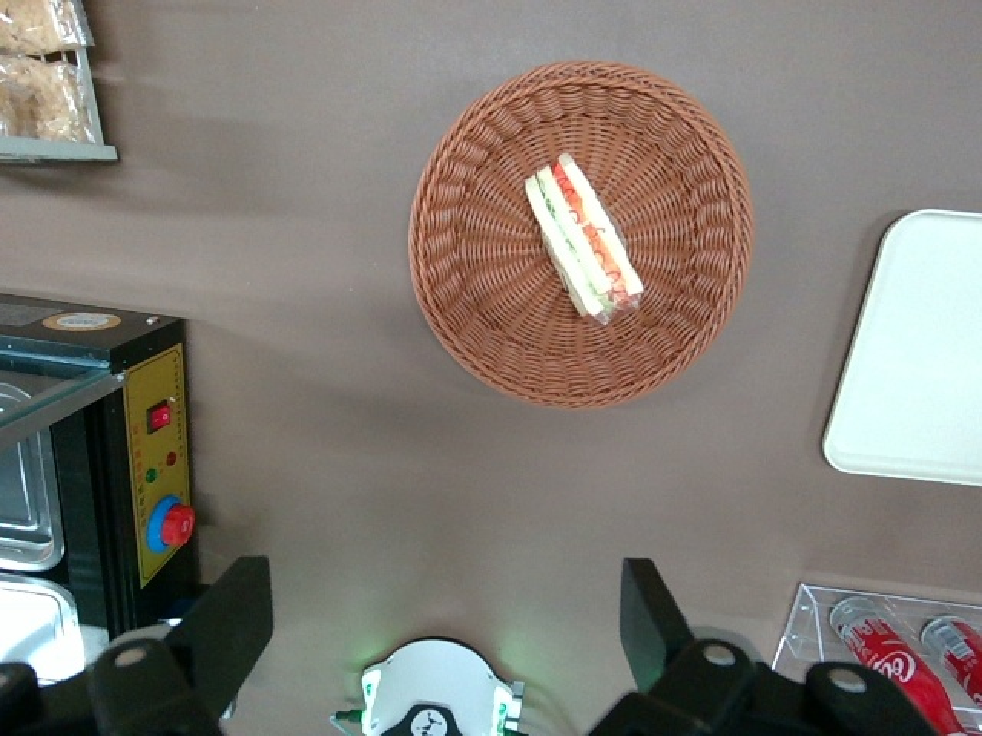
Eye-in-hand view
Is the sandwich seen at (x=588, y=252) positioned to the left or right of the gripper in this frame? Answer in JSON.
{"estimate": "right"}
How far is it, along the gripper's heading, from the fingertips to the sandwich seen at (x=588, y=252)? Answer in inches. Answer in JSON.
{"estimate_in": 12.6}
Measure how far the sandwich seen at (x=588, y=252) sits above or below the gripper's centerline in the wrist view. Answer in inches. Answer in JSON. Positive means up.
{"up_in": 3.8}
